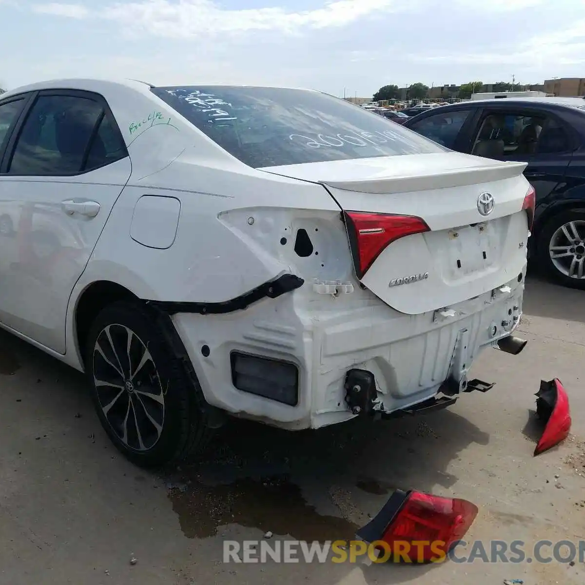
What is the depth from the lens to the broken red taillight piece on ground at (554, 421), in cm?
329.1
